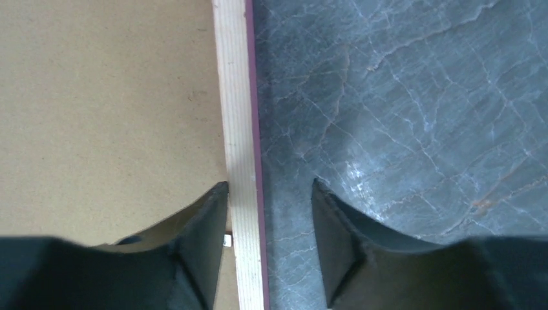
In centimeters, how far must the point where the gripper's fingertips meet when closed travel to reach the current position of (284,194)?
2.1

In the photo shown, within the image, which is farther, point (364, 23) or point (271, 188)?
point (271, 188)

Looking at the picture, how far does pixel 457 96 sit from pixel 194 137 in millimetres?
143

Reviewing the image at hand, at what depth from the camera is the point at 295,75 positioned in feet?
0.488

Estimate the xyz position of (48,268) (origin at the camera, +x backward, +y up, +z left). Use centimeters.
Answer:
(-3.4, -1.4, 2.7)

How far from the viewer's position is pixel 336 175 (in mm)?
161

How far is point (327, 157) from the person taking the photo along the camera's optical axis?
0.520 ft

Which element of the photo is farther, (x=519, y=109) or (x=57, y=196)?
(x=57, y=196)

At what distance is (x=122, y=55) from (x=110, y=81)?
0.017 meters

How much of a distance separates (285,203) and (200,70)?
3.55 inches

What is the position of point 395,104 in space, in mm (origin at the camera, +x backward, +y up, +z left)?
(-147, 27, -65)

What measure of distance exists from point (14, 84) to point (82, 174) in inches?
2.57

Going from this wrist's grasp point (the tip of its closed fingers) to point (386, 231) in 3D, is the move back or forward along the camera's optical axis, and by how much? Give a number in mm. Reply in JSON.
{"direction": "back", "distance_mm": 68}

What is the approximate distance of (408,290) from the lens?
50 mm

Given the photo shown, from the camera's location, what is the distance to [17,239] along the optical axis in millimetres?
34

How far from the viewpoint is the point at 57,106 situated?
168mm

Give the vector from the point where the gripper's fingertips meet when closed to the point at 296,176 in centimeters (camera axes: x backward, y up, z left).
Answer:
(-1.4, 0.5, -1.5)

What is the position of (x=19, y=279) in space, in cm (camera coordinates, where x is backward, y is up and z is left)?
(-3.1, -1.4, 2.8)

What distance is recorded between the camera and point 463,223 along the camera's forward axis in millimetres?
160

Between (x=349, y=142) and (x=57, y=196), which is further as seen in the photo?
(x=57, y=196)

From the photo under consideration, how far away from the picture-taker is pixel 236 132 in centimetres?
14.8

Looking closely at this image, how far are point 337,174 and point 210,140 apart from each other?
0.075m

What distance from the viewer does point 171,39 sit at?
0.148 meters

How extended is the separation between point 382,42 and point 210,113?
0.319 feet

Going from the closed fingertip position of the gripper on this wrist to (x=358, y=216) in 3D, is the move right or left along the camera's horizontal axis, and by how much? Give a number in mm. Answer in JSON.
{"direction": "right", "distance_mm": 31}
